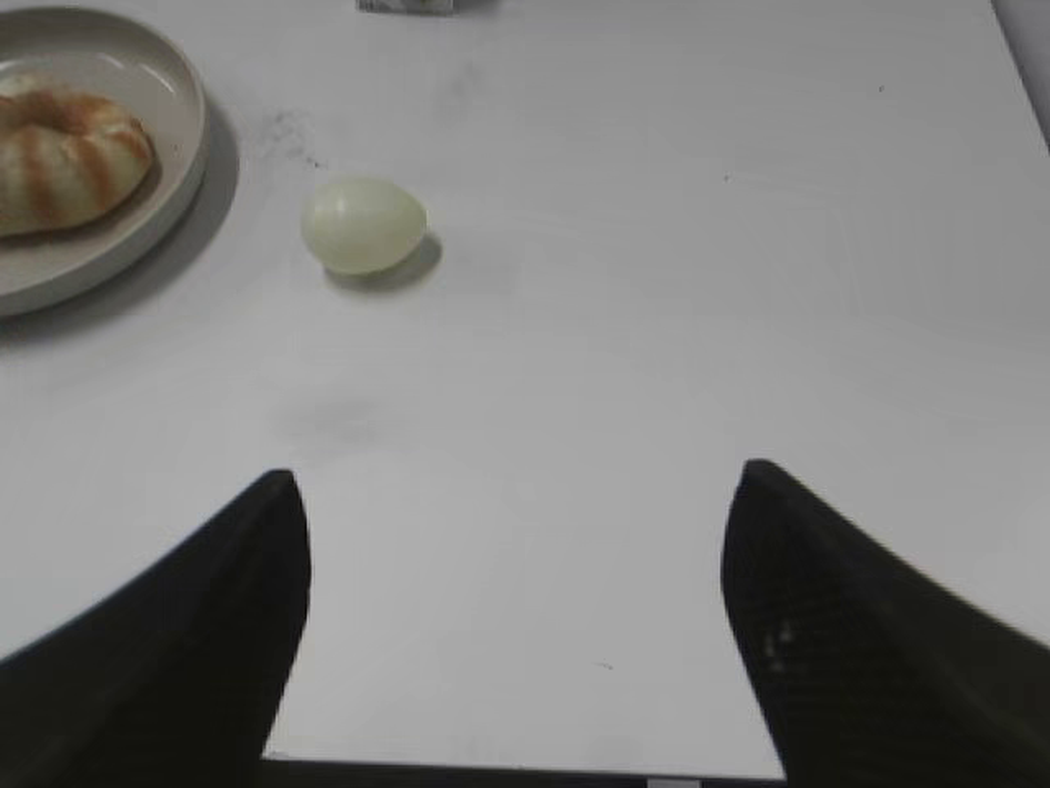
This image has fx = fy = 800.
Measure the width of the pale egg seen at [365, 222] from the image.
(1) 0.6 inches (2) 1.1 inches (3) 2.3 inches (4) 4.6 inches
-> 3
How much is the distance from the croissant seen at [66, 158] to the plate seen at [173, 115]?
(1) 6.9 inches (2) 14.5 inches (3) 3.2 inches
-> 3
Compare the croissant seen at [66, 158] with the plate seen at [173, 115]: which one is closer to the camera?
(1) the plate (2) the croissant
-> 2
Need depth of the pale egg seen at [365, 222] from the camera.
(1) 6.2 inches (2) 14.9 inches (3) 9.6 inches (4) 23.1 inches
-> 2
